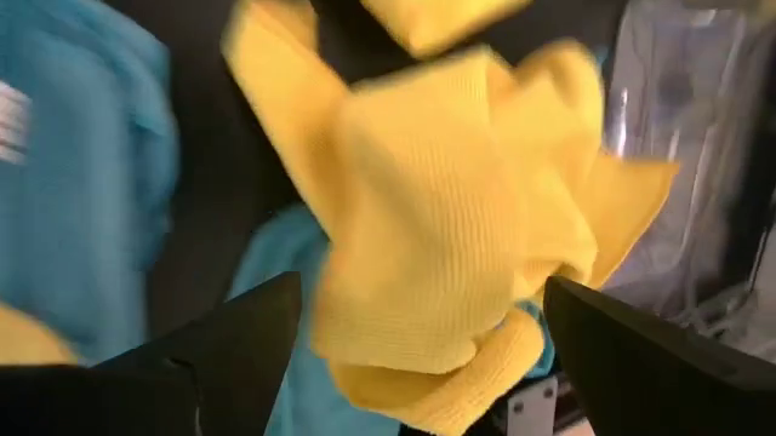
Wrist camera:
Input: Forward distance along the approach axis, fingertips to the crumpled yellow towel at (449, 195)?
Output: 2.6 cm
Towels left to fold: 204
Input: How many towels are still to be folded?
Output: 204 towels
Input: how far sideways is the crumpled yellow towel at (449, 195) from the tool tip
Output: Right: 0.8 cm
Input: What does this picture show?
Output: It shows a gripper's dark fingers close to a crumpled yellow cloth, with blue cloth and clear plastic around it.
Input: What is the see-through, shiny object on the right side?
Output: A clear plastic container
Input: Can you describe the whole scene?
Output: A ribbed yellow cloth lies bunched up in the middle, with two dark gripper fingers reaching in from the bottom. Blue cloth and more yellow cloth lie around it on a dark surface. A clear plastic item sits on the right.
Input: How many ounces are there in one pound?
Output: There are 16 ounces in one pound.
